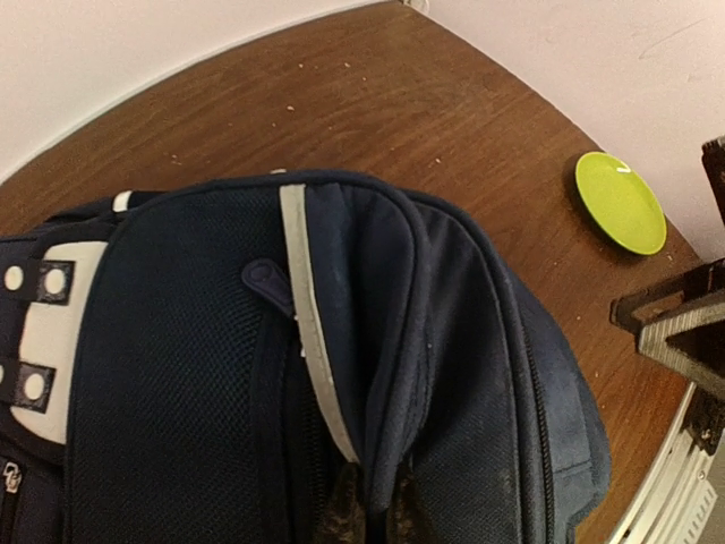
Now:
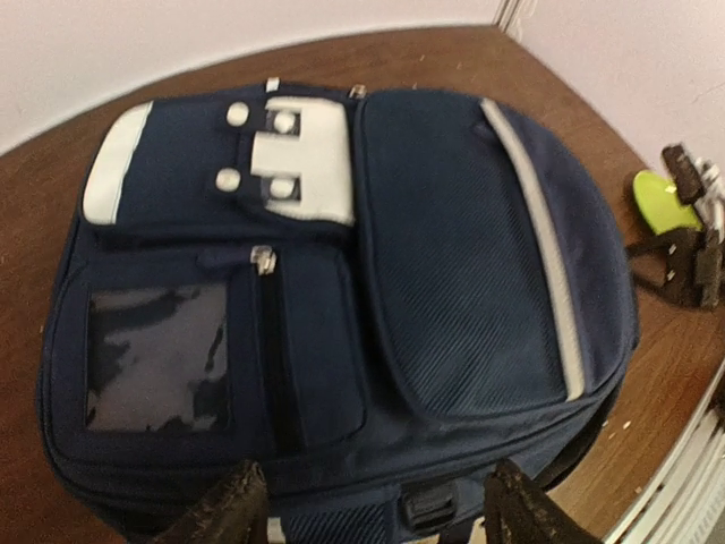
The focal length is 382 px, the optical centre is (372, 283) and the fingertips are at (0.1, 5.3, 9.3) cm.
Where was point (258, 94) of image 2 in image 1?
[38, 247]
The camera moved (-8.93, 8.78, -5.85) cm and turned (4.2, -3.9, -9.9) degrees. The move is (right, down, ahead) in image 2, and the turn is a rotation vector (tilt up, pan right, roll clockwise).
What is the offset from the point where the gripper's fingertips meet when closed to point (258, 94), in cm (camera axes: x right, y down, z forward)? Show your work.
In image 1: (38, 247)
Lens distortion: too large to triangulate
Estimated depth ≈ 25.1 cm
Right of the camera ≈ -8.4 cm
Down from the camera ≈ -14.0 cm
From the fingertips = (right, down, depth) − fingertips = (-8.4, -14.0, 25.1) − (0.1, 5.3, 9.3) = (-8.5, -19.3, 15.8) cm
Is that point where the fingertips would close? no
